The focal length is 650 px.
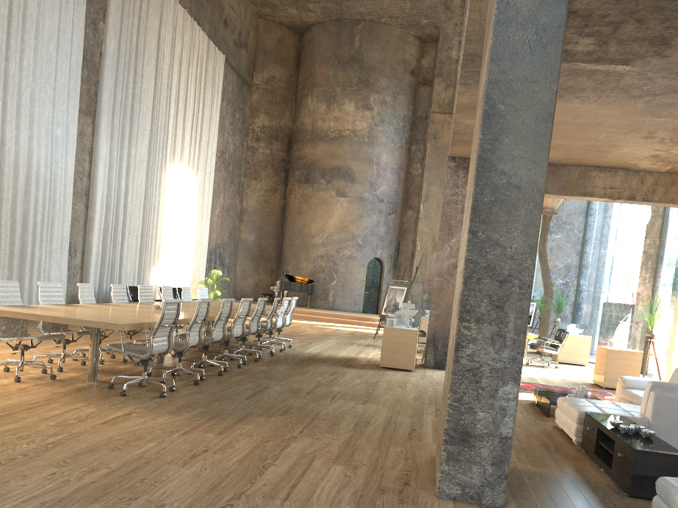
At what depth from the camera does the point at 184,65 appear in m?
19.6

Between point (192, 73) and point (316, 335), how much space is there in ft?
30.0

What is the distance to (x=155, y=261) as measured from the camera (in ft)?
60.0

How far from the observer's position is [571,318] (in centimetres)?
1764

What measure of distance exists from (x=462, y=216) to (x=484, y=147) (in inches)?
304

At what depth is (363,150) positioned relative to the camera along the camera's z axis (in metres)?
26.0

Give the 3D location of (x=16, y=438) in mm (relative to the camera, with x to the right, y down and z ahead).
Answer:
(-2337, 1330, 4523)

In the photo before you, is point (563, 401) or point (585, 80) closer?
point (563, 401)

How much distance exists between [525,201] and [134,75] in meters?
14.5

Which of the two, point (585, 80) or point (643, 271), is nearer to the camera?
point (585, 80)

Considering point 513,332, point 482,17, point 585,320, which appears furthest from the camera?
point 585,320

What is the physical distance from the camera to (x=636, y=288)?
101 feet

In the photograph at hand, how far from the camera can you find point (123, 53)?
15864mm

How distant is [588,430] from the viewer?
597 centimetres

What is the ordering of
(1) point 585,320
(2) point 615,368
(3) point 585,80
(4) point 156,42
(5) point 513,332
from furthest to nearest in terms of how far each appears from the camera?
1. (1) point 585,320
2. (4) point 156,42
3. (2) point 615,368
4. (3) point 585,80
5. (5) point 513,332

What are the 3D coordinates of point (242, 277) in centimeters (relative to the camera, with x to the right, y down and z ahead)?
(-398, 99, 2659)

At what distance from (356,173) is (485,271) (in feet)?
72.0

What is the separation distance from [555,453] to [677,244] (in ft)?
71.5

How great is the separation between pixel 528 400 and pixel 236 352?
4945 millimetres

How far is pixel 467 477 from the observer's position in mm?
4132

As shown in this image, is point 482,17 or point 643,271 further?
point 643,271

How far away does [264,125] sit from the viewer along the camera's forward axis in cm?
2707

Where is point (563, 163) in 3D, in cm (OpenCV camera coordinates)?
(389, -155, 1155)
